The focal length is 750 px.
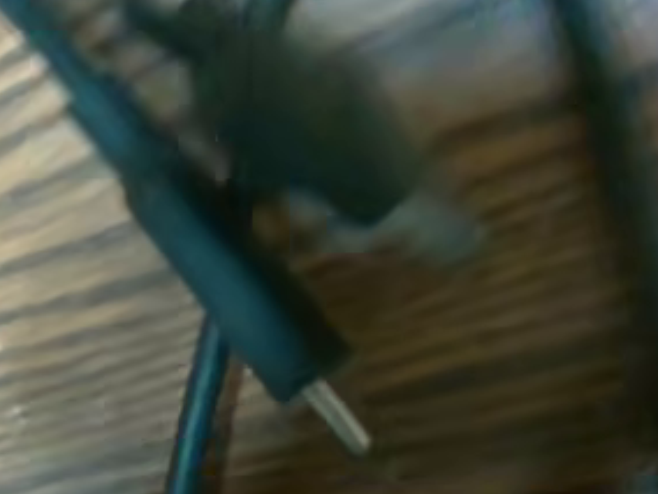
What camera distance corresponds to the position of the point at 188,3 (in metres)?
0.080

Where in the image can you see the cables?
(179,219)

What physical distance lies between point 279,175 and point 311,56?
1.2cm

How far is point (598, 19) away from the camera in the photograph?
0.074 meters

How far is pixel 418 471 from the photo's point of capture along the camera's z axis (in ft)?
0.282

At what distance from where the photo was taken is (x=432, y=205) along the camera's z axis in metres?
0.080

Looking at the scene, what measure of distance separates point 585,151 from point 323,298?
0.094ft

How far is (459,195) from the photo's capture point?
0.079 metres

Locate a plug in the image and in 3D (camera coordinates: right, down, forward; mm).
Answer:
[330, 404], at (0, 18, 86)

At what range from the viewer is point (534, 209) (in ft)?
0.258

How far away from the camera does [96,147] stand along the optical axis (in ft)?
0.277

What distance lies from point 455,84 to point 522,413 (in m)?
0.034

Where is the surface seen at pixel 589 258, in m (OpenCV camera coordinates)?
(0.024, 0.001, 0.079)

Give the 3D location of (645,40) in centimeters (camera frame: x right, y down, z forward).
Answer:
(2.7, -1.8, 7.4)

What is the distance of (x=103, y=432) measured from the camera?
0.303 ft

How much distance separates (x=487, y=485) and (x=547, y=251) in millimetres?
26
